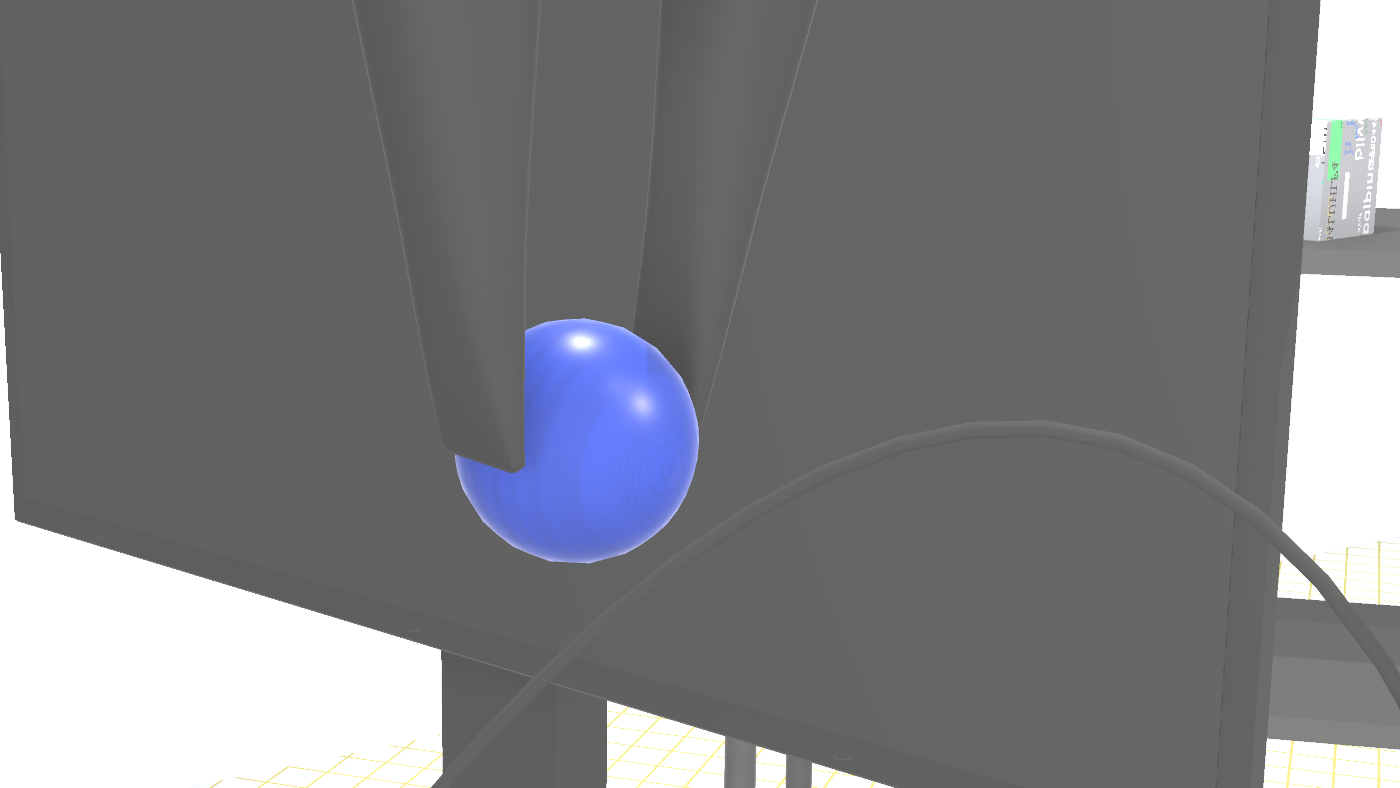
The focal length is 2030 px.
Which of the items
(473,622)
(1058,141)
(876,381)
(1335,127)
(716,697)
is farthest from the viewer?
(1335,127)

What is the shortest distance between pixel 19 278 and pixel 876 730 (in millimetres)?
429

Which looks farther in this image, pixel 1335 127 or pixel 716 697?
pixel 1335 127

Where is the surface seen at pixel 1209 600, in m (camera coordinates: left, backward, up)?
(-0.127, -0.507, -0.052)

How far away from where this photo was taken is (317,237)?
0.700 metres

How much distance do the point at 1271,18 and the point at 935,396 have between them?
0.443ft

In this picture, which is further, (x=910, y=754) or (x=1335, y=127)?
(x=1335, y=127)

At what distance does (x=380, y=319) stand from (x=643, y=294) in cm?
35.6

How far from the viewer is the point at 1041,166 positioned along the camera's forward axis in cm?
51.9

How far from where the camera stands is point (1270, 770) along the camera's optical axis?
8.816ft

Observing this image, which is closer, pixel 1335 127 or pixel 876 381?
pixel 876 381

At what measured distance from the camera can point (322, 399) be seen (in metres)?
0.711

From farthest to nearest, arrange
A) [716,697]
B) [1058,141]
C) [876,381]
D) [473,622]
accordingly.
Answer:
[473,622], [716,697], [876,381], [1058,141]

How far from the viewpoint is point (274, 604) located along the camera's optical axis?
8.538 feet

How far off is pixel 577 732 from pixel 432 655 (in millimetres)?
2098

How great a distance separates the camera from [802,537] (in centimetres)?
58.5

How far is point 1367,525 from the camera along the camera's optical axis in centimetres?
380.0

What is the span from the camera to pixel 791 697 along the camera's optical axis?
1.957ft

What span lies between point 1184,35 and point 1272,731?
2.700 ft

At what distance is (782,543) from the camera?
590mm

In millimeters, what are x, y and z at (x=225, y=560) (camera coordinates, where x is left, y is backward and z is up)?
(178, -761, -62)

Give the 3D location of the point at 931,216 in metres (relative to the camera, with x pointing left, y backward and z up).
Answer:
(-0.062, -0.542, 0.047)

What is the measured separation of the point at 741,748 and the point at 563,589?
66.1 cm
